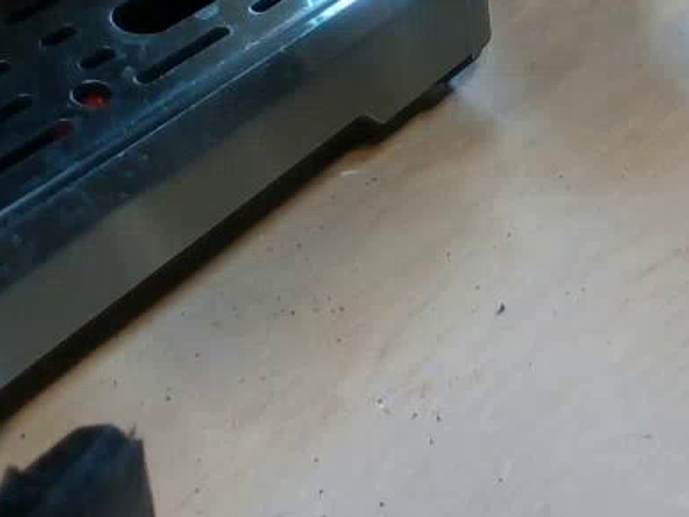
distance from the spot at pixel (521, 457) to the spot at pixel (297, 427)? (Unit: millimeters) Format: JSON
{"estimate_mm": 63}
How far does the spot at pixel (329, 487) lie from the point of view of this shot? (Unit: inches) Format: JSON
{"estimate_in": 11.4}
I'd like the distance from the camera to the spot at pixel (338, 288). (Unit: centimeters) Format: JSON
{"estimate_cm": 33.9}
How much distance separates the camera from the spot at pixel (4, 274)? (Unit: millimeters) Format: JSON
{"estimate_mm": 269}
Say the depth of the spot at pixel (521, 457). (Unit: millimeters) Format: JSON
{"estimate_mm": 300}
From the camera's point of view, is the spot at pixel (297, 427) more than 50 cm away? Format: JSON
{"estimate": false}
